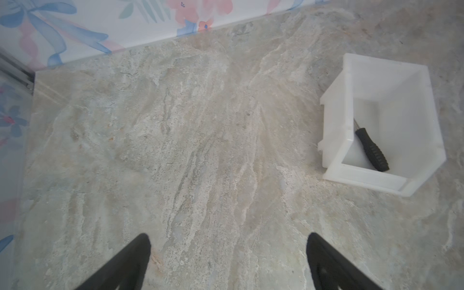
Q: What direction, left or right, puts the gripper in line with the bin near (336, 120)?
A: Right, I think.
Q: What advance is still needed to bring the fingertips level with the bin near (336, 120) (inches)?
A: That'd be 6.3 inches.
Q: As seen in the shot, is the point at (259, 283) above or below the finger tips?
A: The point at (259, 283) appears below the finger tips in the shot.
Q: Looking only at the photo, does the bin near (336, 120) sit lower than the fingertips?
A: No.
